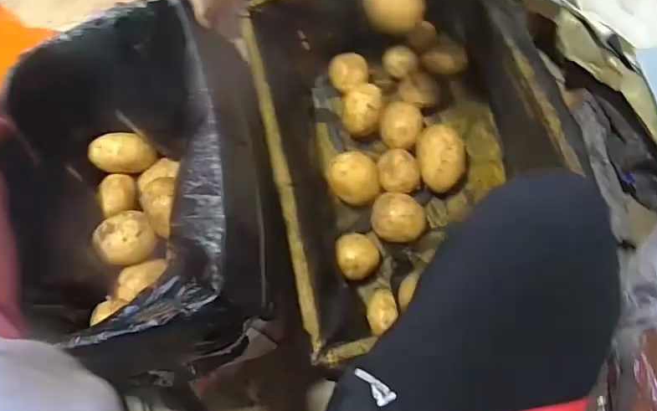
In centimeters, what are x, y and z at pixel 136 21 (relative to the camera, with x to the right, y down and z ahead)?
(-26.8, -26.9, 67.1)

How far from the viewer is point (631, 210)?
76.8cm

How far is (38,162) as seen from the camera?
2.224ft

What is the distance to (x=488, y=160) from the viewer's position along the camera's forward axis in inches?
34.48

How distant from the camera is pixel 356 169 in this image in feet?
2.711

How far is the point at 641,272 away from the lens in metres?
0.526

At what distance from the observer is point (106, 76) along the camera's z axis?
0.720 m

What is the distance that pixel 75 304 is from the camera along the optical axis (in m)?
0.722

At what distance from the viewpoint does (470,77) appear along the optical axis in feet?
3.041

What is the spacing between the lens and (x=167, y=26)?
704 millimetres
